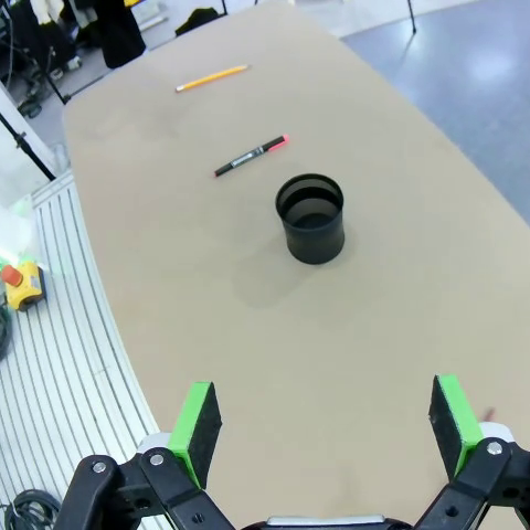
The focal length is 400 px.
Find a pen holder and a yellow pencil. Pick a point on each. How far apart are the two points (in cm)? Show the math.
Pen holder: at (309, 201), depth: about 51.6 cm
Yellow pencil: at (237, 69), depth: about 72.2 cm
Offset in the image plane: about 35.2 cm
Depth offset = 72.2 - 51.6 = 20.6 cm
Distance = sqrt(offset in the image plane^2 + depth offset^2) = sqrt(35.2^2 + 20.6^2) = 40.8 cm
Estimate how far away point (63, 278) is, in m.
0.726
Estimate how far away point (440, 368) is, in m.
0.484
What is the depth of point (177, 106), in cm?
69.8
